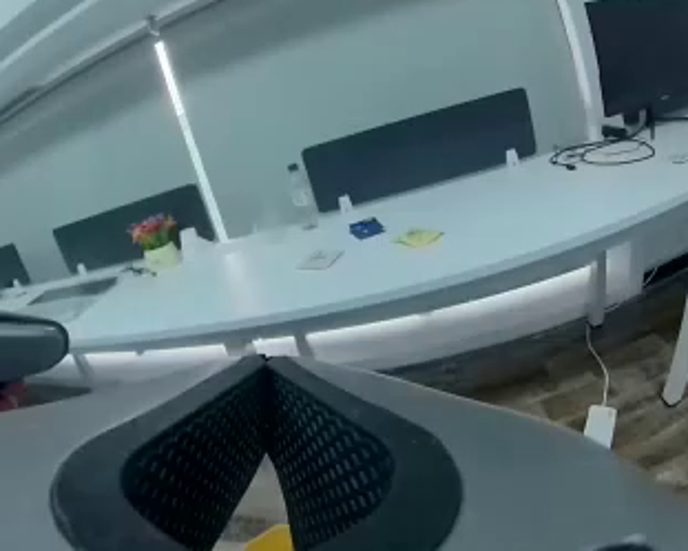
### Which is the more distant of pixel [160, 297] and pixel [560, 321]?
Pixel [560, 321] sits farther back.

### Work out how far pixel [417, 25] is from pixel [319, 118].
Close to 1.8 feet.

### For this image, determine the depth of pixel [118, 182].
4.5 feet, roughly.

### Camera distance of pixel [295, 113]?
4.1 feet.

